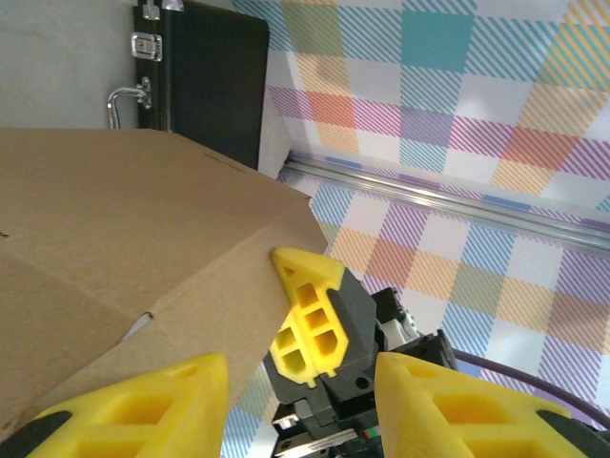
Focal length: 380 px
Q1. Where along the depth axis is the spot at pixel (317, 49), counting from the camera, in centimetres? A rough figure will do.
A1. The spot at pixel (317, 49) sits about 58 centimetres away.

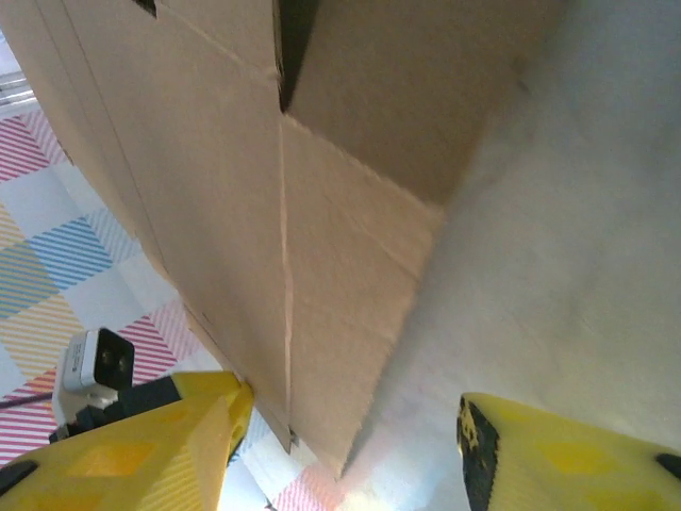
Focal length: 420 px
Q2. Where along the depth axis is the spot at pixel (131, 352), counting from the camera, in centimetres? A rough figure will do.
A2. The spot at pixel (131, 352) sits about 32 centimetres away.

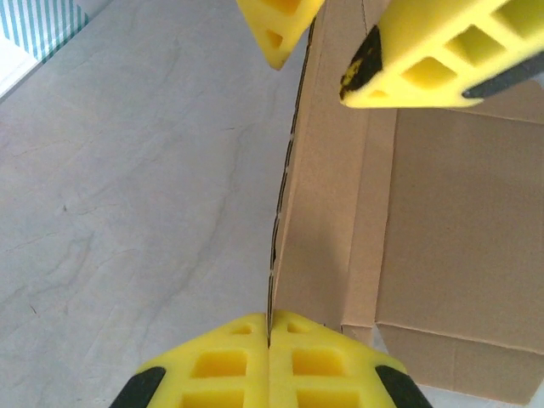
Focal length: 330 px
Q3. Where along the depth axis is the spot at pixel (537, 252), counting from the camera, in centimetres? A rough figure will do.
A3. The spot at pixel (537, 252) sits about 26 centimetres away.

